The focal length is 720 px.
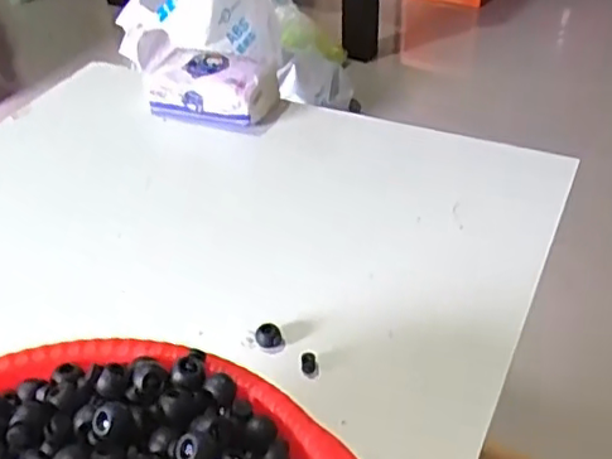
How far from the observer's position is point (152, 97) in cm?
67.1

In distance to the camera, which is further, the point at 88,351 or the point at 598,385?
the point at 598,385

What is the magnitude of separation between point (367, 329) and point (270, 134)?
266 mm

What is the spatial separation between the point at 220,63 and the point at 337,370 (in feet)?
1.11

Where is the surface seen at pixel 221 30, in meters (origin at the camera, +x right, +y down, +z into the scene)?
(-0.163, -0.382, 1.381)

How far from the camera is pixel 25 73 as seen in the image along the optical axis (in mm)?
2430

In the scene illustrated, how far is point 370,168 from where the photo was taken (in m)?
0.66

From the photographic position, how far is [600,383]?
5.951 feet

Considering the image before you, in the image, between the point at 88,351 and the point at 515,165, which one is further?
the point at 515,165

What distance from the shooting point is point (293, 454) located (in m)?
0.30

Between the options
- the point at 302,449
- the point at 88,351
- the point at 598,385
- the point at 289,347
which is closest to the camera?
the point at 302,449

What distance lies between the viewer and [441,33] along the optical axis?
81.98 inches

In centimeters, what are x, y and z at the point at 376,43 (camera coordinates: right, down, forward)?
(21.4, -56.5, 219.2)

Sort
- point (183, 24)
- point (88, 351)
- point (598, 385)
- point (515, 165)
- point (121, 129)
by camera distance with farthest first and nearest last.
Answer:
point (598, 385) > point (183, 24) > point (121, 129) > point (515, 165) > point (88, 351)

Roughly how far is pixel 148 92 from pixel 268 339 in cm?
32.1

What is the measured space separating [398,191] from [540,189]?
0.13 m

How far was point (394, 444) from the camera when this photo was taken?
15.40 inches

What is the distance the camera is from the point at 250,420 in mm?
304

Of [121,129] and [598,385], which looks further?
[598,385]

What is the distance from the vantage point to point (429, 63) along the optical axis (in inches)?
92.00

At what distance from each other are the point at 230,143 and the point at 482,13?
1530 mm

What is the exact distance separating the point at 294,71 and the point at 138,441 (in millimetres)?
1232

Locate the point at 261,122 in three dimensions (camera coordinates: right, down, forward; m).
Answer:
(-0.041, -0.098, 0.664)
